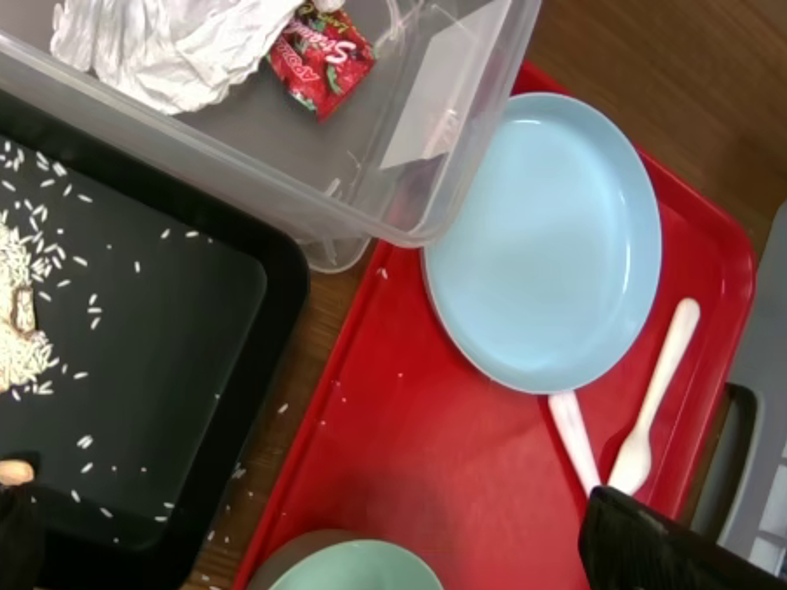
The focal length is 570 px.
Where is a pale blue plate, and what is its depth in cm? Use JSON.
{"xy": [541, 262], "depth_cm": 36.8}
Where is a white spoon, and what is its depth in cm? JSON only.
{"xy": [634, 459], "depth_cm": 39.5}
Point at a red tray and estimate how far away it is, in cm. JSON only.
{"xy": [428, 468], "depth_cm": 34.7}
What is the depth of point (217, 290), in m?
0.30
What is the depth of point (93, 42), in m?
0.26
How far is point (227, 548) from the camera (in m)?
0.31
